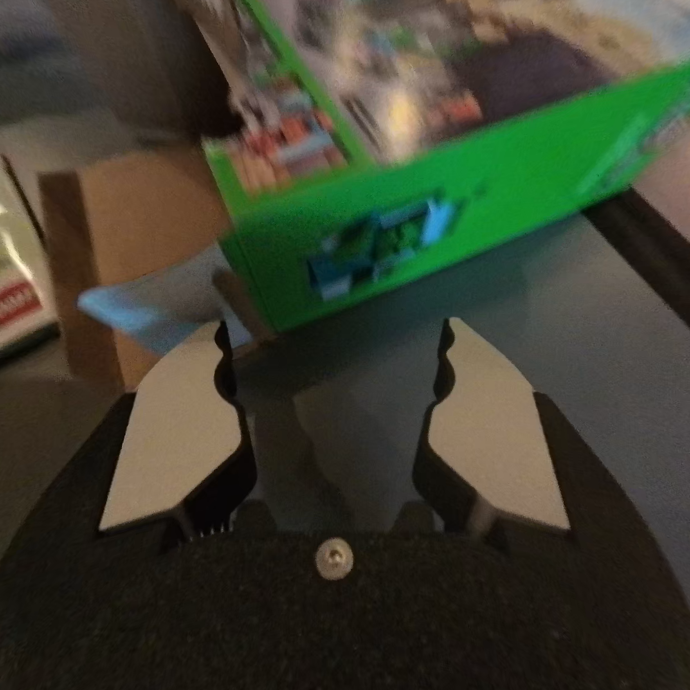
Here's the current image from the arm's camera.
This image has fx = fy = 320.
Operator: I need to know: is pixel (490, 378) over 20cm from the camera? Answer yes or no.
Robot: No
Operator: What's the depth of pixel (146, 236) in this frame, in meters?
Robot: 0.198
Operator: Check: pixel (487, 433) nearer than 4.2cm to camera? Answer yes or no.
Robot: No
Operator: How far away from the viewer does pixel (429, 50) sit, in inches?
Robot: 5.1
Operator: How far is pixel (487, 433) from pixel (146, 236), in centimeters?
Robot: 22.3
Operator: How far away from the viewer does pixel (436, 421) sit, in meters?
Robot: 0.079
